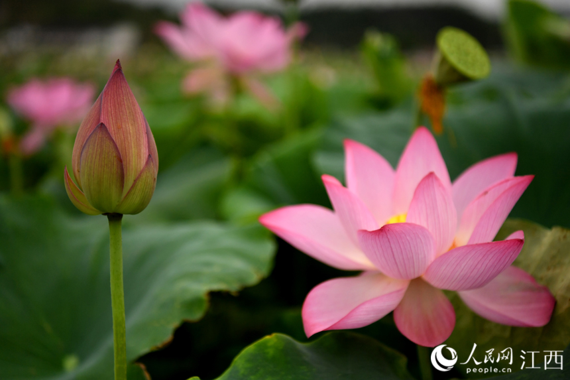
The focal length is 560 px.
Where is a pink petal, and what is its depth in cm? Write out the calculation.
Location: (316, 235)
Edges: (272, 211), (374, 268)
Size in the image = sqrt((374 - 272)^2 + (268 - 211)^2) = 117 px
Actual size: about 9.7 cm
Distance from the camera = focal length * actual size / size in the image = 560 * 9.7 / 117 = 46.4 cm
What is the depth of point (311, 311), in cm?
41.3
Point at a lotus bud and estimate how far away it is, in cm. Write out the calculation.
Location: (113, 154)
Edges: (108, 213), (120, 63)
Size in the image = sqrt((120 - 108)^2 + (213 - 63)^2) = 150 px
Actual size: about 9.9 cm
Distance from the camera = focal length * actual size / size in the image = 560 * 9.9 / 150 = 37.0 cm
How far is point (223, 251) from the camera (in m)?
0.59
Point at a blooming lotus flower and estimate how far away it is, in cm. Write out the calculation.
Location: (415, 245)
Edges: (260, 221), (548, 290)
Size in the image = sqrt((548 - 260)^2 + (290 - 221)^2) = 296 px
Actual size: about 22.5 cm
Distance from the camera = focal length * actual size / size in the image = 560 * 22.5 / 296 = 42.6 cm
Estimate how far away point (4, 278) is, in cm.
56.8
